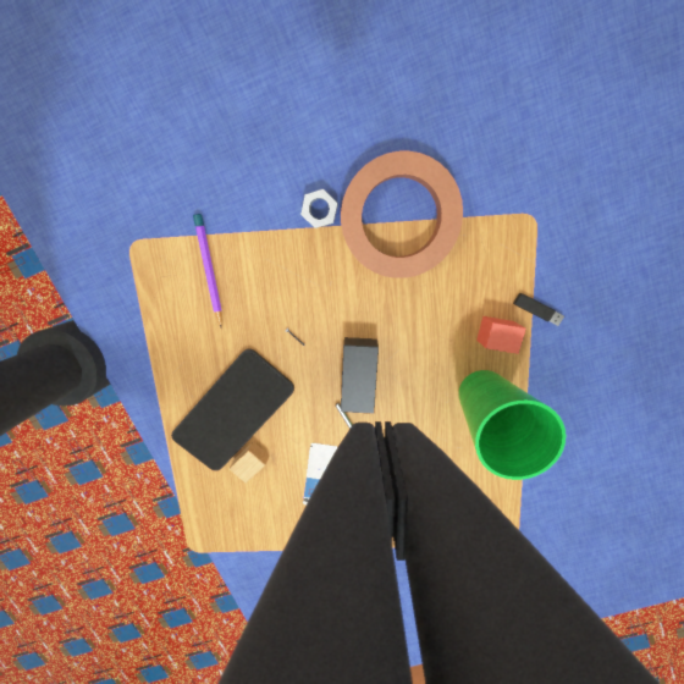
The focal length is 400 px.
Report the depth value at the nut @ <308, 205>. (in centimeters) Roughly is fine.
Approximately 39 cm.
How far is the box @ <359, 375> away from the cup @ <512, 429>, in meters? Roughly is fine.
Looks like 0.17 m.
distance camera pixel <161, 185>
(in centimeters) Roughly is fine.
About 41 cm.
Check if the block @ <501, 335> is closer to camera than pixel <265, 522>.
Yes.
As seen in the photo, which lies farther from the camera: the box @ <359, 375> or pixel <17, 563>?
My answer is pixel <17, 563>.
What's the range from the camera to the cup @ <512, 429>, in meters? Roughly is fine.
Depth: 0.41 m.
